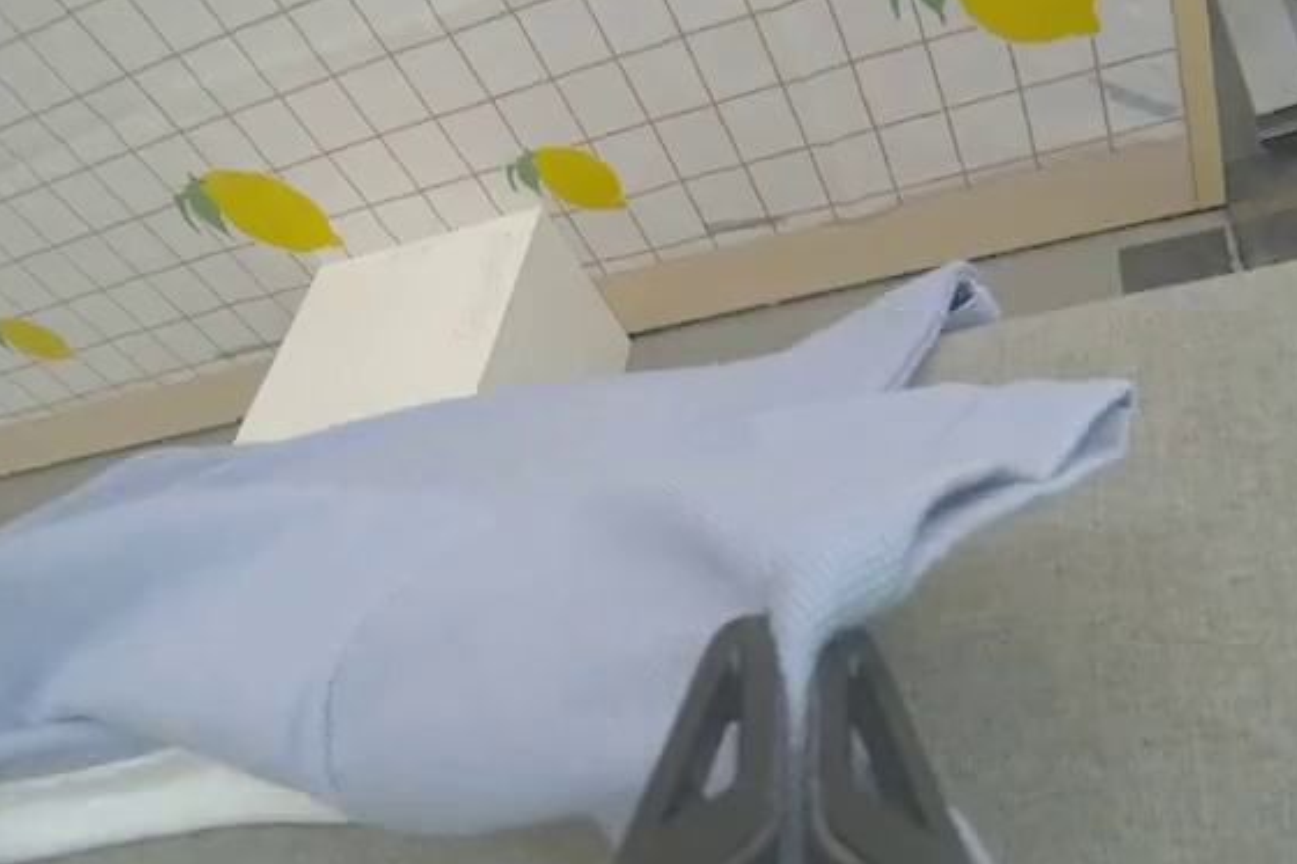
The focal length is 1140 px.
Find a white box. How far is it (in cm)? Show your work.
Pixel: (450, 316)
Opposite edges: (278, 349), (596, 287)
Size in the image = sqrt((596 - 278)**2 + (349 - 287)**2) = 324 px
Actual size ~ 25.0 cm
Depth = focal length * actual size / size in the image = 1140 * 25.0 / 324 = 88.0 cm
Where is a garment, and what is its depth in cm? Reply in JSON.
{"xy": [390, 605], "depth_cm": 20.4}
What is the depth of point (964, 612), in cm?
24.3
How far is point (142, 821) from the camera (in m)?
0.29
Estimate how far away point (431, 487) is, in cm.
22.9
